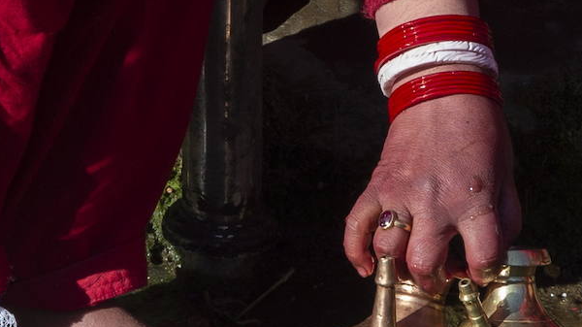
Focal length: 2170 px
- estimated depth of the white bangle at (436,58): 4 feet.
